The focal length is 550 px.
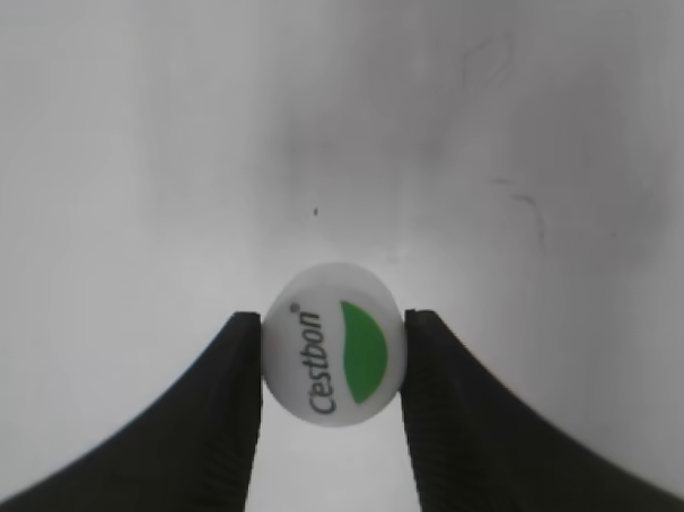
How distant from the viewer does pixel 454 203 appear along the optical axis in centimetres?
15.7

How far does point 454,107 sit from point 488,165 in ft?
0.061

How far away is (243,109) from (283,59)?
0.058 ft

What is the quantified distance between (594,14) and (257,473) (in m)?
0.171

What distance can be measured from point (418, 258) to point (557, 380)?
2.27 inches

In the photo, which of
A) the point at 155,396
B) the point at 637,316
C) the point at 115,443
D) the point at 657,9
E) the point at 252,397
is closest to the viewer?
the point at 115,443

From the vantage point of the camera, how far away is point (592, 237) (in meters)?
0.157

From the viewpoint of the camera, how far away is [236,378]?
0.309ft

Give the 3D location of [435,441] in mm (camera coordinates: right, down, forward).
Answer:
(16, 31, 94)

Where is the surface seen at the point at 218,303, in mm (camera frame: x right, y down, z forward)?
(-38, 15, 172)

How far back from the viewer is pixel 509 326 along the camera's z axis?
0.549ft

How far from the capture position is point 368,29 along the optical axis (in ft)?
0.471

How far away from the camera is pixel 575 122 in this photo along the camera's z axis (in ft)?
0.483

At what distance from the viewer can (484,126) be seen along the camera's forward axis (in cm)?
14.9

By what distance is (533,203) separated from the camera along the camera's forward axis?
6.11 inches

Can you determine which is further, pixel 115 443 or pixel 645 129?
pixel 645 129

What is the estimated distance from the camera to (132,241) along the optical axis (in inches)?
6.61

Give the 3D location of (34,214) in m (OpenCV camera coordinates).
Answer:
(-0.093, -0.012, 0.167)

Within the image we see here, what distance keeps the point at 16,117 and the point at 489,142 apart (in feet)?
0.439

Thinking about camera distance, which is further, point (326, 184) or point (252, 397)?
point (326, 184)

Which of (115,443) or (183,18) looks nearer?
(115,443)

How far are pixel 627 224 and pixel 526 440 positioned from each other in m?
0.104

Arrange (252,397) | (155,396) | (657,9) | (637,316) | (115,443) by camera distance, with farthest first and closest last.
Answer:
(155,396) > (637,316) > (657,9) > (252,397) > (115,443)
